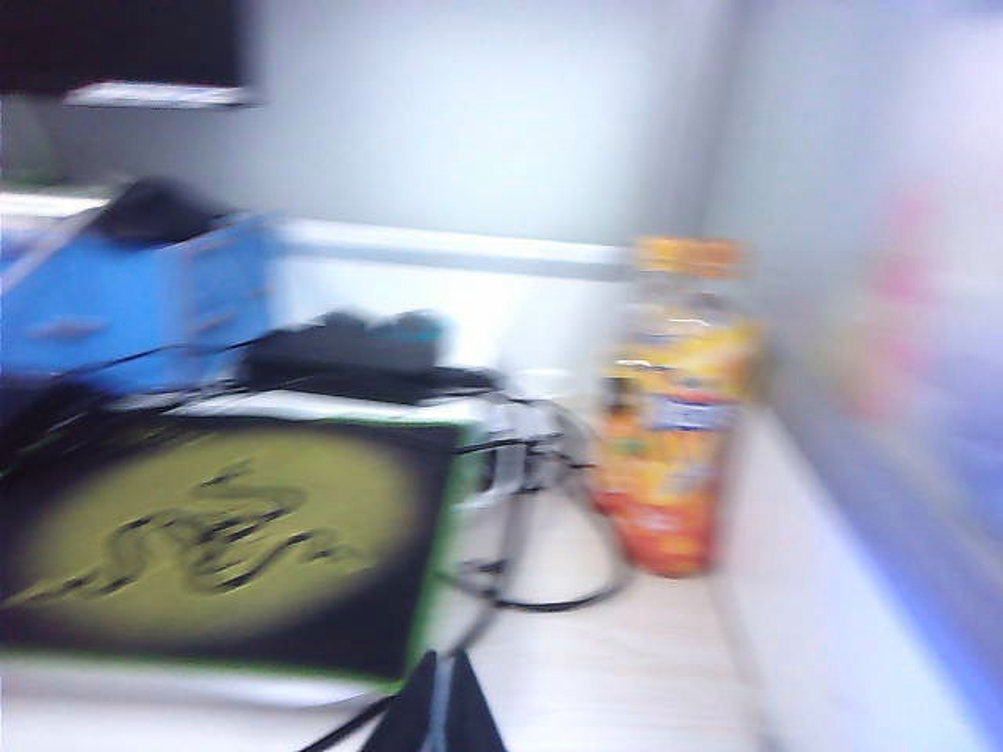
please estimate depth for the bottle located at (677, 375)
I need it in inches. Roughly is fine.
~18 in

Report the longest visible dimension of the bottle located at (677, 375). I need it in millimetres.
~228 mm

